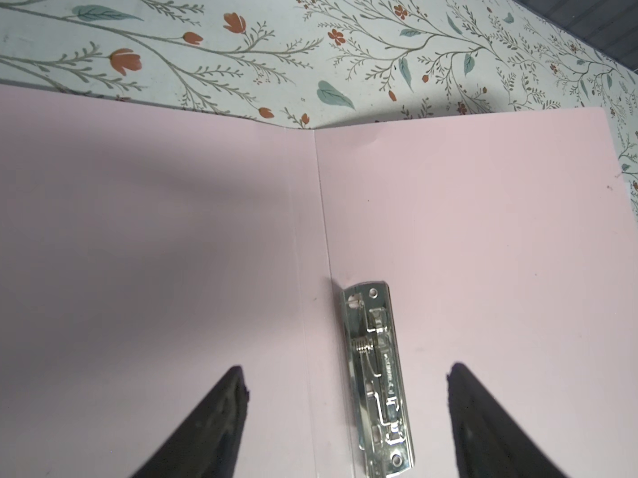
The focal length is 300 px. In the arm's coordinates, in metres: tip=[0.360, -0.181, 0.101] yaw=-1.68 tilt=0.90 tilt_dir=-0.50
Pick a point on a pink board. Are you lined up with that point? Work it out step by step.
Pink board: at (126, 249)
Where the gripper would land, going straight down: (276, 360)
Offset right in the picture: about -0.078 m
Offset up in the picture: about 0.050 m
Picture right, in the arm's axes = (cos(yaw), sin(yaw)) = (cos(-1.68), sin(-1.68)) = (-0.109, -0.994)
Picture up, in the arm's axes = (-sin(yaw), cos(yaw)) = (0.994, -0.109)
Move = offset right * picture right + offset up * picture up = -0.078 * (-0.109, -0.994) + 0.050 * (0.994, -0.109) = (0.058, 0.072) m
New position = tip + move = (0.360, -0.181) + (0.058, 0.072) = (0.418, -0.109) m
Length of the move = sqrt(0.058^2 + 0.072^2) = 0.092 m
Lined up (within 0.02 m)? 0.092 >= 0.02, so no
